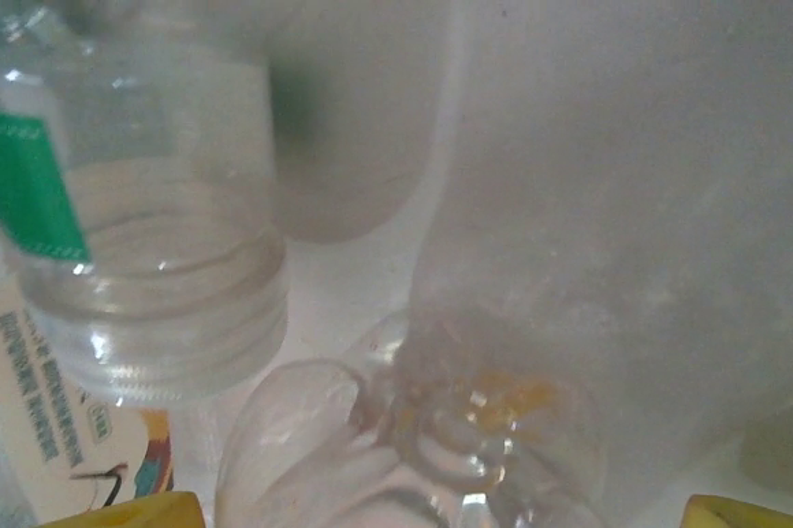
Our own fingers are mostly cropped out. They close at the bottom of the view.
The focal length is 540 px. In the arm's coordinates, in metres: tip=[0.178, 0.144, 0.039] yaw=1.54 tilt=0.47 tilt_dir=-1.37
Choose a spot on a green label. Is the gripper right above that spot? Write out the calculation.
Green label: at (37, 218)
Where the gripper would land: (483, 451)
Offset right in the picture ≈ -0.049 m
Offset up in the picture ≈ 0.054 m
Picture right, in the arm's axes = (cos(yaw), sin(yaw)) = (cos(1.54), sin(1.54)) = (0.031, 1.000)
Picture up, in the arm's axes = (-sin(yaw), cos(yaw)) = (-1.000, 0.031)
Move = offset right × picture right + offset up × picture up = -0.049 × (0.031, 1.000) + 0.054 × (-1.000, 0.031) = (-0.056, -0.047) m
Goal = tip + move = (0.178, 0.144) + (-0.056, -0.047) = (0.122, 0.097) m
Length of the move = √((-0.056)² + (-0.047)²) = 0.073 m
Lined up (within 0.02 m)? 0.073 ≥ 0.02, so no
